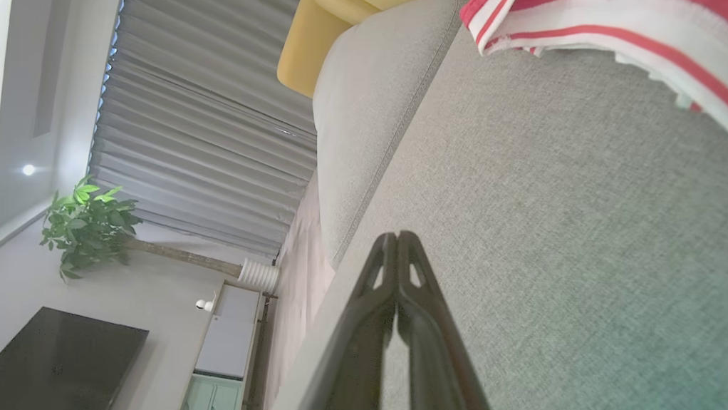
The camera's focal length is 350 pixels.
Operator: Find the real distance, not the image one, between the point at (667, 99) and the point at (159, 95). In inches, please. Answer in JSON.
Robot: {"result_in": 157.4}
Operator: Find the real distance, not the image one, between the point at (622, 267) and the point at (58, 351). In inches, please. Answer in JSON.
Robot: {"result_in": 124.7}
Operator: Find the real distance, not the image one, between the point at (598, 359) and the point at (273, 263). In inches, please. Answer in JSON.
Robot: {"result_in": 171.2}
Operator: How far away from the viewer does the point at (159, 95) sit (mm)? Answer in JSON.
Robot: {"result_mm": 3439}
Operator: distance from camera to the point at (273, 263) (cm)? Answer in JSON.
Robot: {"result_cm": 425.9}
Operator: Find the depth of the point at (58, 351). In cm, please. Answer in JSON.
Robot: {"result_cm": 232.9}
